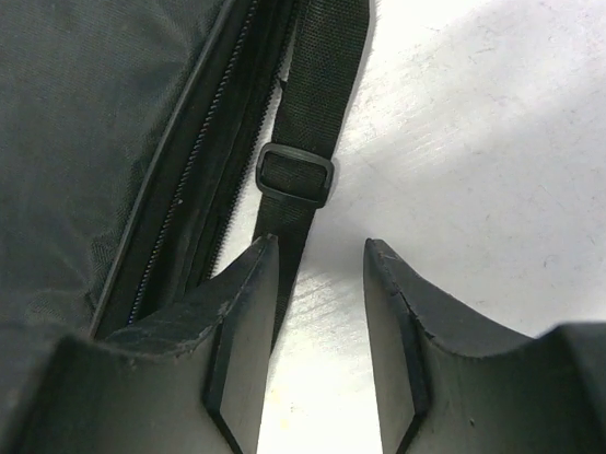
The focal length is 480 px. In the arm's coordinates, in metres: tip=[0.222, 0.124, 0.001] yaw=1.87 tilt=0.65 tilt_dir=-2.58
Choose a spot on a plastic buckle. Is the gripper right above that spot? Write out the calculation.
Plastic buckle: at (295, 153)
Where the gripper would land: (320, 246)
Gap right in the picture ≈ -0.007 m
Gap up in the picture ≈ 0.029 m
Picture right, in the arm's axes = (cos(yaw), sin(yaw)) = (cos(1.87), sin(1.87)) = (-0.295, 0.956)
Picture up, in the arm's axes = (-sin(yaw), cos(yaw)) = (-0.956, -0.295)
Move = gap right × picture right + gap up × picture up = -0.007 × (-0.295, 0.956) + 0.029 × (-0.956, -0.295) = (-0.026, -0.015) m
New position = tip + move = (0.222, 0.124) + (-0.026, -0.015) = (0.196, 0.109) m
Length of the move = √((-0.026)² + (-0.015)²) = 0.030 m
Lined up (within 0.02 m)? 0.030 ≥ 0.02, so no
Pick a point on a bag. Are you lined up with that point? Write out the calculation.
Bag: at (76, 48)
Where the gripper would land: (320, 246)
Gap right in the picture ≈ -0.058 m
Gap up in the picture ≈ 0.060 m
Picture right, in the arm's axes = (cos(yaw), sin(yaw)) = (cos(1.87), sin(1.87)) = (-0.295, 0.956)
Picture up, in the arm's axes = (-sin(yaw), cos(yaw)) = (-0.956, -0.295)
Move = gap right × picture right + gap up × picture up = -0.058 × (-0.295, 0.956) + 0.060 × (-0.956, -0.295) = (-0.040, -0.073) m
New position = tip + move = (0.222, 0.124) + (-0.040, -0.073) = (0.182, 0.051) m
Length of the move = √((-0.040)² + (-0.073)²) = 0.083 m
Lined up (within 0.02 m)? 0.083 ≥ 0.02, so no
